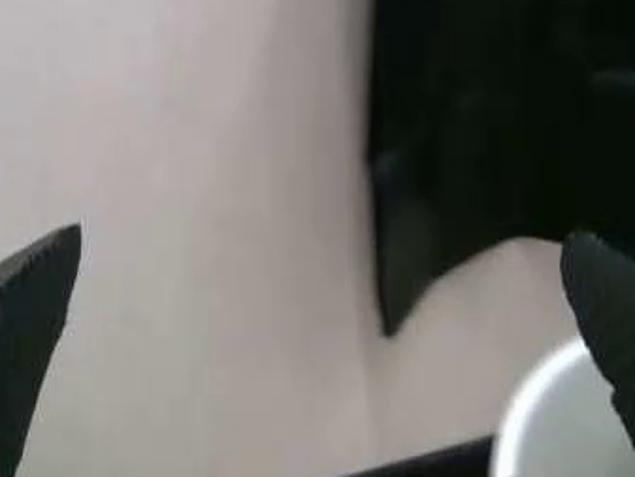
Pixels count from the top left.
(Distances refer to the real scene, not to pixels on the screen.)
spatial distance the spot at (80, 114) to the spot at (394, 225) = 23.5cm
depth of the spot at (189, 159) = 46.3cm
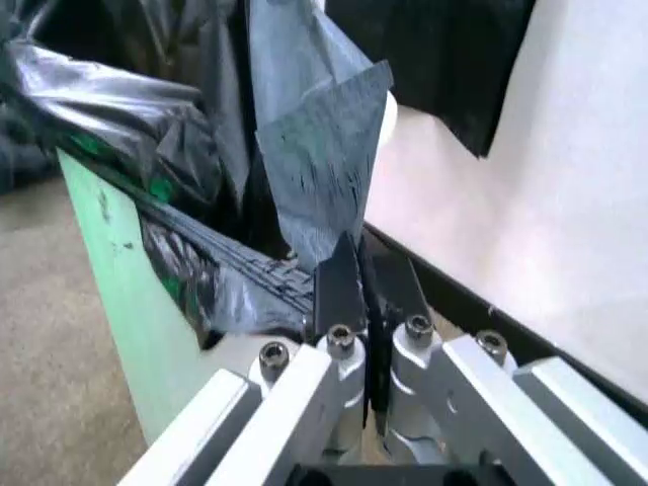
spatial distance the spot at (474, 142) to the spot at (89, 440) = 46.9cm
depth of the spot at (126, 413) = 35.9cm
